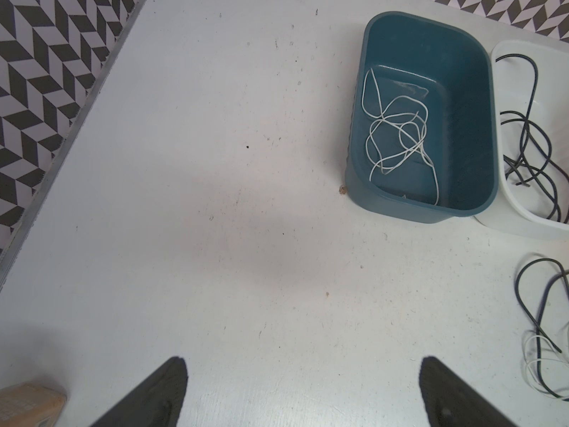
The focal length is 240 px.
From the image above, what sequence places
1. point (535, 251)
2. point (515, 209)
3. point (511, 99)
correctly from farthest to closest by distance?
point (511, 99)
point (535, 251)
point (515, 209)

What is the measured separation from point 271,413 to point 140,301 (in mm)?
168

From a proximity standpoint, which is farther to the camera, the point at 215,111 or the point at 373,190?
the point at 215,111

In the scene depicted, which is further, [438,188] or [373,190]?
[438,188]

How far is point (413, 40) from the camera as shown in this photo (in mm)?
339

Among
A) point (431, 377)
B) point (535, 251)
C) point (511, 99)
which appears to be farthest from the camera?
point (511, 99)

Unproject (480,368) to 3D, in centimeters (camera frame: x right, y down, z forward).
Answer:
(22.3, 16.4, 24.8)

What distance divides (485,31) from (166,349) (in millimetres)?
693

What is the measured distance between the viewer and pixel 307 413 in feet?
0.734

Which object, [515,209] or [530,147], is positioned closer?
[515,209]

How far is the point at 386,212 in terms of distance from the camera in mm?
285

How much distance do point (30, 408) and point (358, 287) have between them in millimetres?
307

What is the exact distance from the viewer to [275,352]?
0.240 metres

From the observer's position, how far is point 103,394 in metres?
0.217

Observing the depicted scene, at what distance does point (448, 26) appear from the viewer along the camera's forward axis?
1.054 feet

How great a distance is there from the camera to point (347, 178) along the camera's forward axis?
284mm

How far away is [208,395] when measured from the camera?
0.730 ft

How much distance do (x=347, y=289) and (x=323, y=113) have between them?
0.752ft

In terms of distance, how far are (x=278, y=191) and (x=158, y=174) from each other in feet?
0.476

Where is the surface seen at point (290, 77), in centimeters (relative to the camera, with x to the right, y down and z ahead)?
(1.2, -18.5, 36.4)

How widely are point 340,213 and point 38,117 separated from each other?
0.373m

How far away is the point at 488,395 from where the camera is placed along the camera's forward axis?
239mm

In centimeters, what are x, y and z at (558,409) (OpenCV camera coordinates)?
(31.2, 20.8, 23.8)
